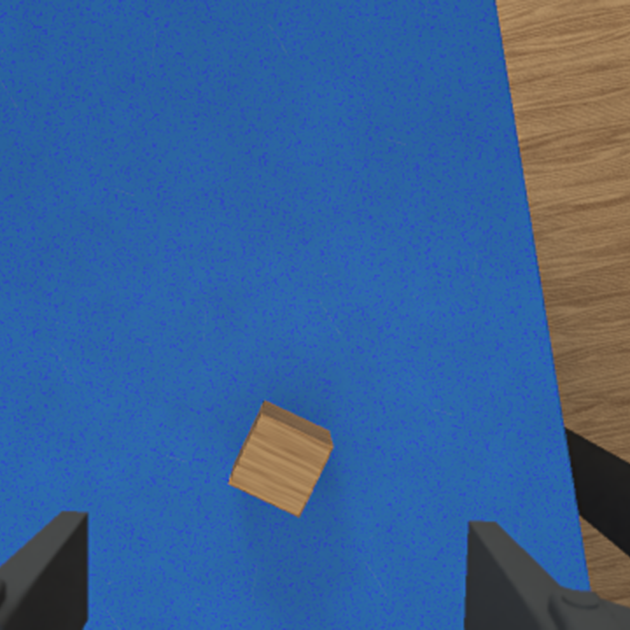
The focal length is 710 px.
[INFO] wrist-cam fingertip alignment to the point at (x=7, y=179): 169 millimetres to the left, 109 millimetres up
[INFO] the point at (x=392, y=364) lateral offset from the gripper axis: 69 millimetres to the right
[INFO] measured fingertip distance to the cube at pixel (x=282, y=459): 270 millimetres
